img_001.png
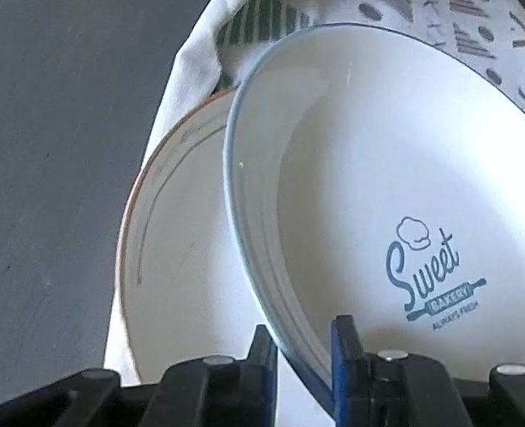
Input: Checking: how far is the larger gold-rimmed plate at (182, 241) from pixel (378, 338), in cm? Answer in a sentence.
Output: From the larger gold-rimmed plate at (182, 241) to pixel (378, 338) it is 8.6 cm.
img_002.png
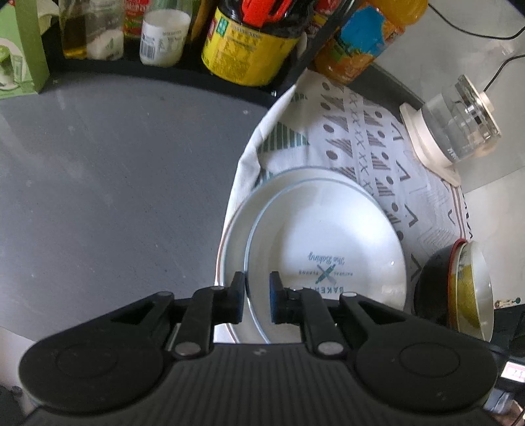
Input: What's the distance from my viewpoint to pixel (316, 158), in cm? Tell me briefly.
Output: Along the camera's viewing axis, pixel (316, 158) is 28.9 cm out.
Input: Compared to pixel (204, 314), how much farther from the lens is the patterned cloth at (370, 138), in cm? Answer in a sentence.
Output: The patterned cloth at (370, 138) is farther from the camera than pixel (204, 314) by 28.2 cm.
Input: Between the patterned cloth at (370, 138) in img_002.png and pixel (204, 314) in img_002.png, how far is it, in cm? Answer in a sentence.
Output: The actual distance between pixel (204, 314) in img_002.png and the patterned cloth at (370, 138) in img_002.png is close to 38.6 cm.
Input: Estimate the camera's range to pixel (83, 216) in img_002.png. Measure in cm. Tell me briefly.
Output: Pixel (83, 216) in img_002.png sits 18.1 cm from the camera.
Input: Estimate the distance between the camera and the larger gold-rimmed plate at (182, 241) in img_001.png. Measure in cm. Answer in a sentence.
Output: The distance between the lens and the larger gold-rimmed plate at (182, 241) in img_001.png is 22.2 cm.
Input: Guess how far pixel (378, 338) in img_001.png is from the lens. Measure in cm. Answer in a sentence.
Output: In camera coordinates, pixel (378, 338) in img_001.png has a depth of 19.6 cm.
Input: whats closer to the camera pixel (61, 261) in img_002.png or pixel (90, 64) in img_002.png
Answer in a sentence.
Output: Of pixel (90, 64) in img_002.png and pixel (61, 261) in img_002.png, the one nearer the lens is pixel (61, 261) in img_002.png.
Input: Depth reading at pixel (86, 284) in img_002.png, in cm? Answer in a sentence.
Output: Seen from the camera, pixel (86, 284) in img_002.png lies at a depth of 16.8 cm.
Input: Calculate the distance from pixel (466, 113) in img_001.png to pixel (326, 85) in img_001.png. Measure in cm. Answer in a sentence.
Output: As the crow flies, pixel (466, 113) in img_001.png to pixel (326, 85) in img_001.png is 7.3 cm.
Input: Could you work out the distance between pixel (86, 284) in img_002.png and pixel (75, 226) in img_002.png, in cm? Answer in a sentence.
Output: Between pixel (86, 284) in img_002.png and pixel (75, 226) in img_002.png, the distance is 5.3 cm.
